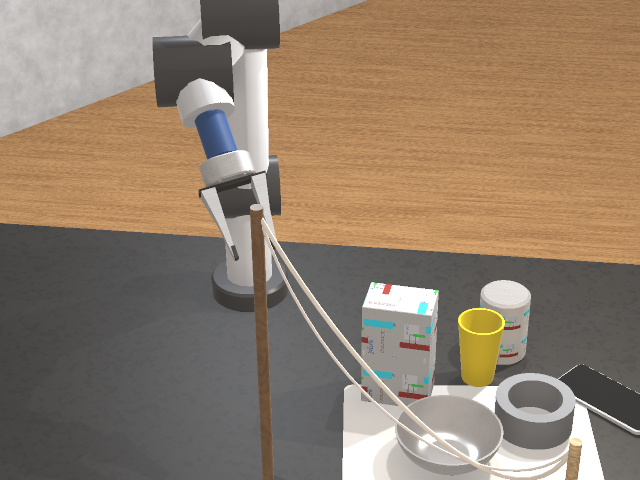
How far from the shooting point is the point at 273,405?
5.822 ft

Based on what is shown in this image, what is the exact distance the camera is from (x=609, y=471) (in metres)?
1.648

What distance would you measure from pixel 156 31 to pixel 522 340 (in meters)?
2.786

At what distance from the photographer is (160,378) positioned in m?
1.831

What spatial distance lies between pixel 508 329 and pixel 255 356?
0.385 metres

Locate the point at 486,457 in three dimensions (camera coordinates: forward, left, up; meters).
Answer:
(1.601, -0.217, -0.284)

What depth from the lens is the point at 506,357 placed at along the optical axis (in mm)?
1838

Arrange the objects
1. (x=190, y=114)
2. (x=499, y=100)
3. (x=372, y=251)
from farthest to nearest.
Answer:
1. (x=499, y=100)
2. (x=372, y=251)
3. (x=190, y=114)

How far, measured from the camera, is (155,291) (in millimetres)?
2032

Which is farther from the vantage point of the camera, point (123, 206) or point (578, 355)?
point (123, 206)

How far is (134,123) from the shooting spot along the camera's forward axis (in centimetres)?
409.7

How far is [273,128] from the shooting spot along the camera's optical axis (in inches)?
159.61

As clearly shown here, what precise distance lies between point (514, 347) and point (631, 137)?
2.309 meters

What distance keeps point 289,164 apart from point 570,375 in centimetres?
212.2

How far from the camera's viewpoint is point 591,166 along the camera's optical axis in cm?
380.3

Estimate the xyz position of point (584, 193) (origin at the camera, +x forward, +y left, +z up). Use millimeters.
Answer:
(3657, -788, 139)

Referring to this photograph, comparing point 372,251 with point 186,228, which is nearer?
point 372,251

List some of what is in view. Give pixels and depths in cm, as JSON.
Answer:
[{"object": "box", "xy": [399, 342], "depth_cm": 170.8}, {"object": "cup", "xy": [479, 345], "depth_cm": 175.5}]
